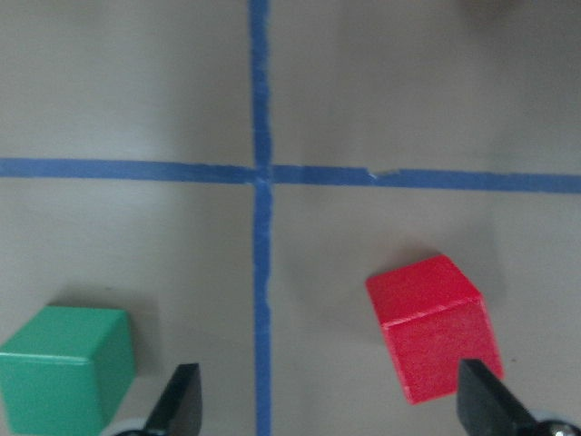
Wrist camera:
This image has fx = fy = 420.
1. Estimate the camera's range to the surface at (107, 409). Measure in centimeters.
21.7cm from the camera.
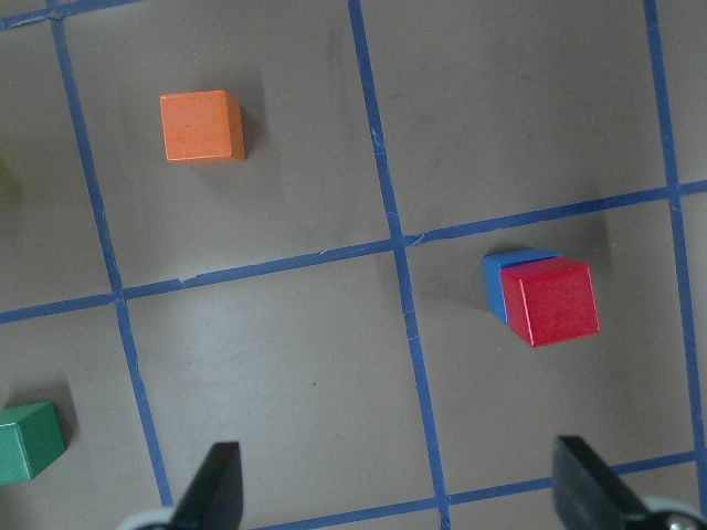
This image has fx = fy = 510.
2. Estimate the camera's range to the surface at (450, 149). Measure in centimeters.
43.0cm from the camera.
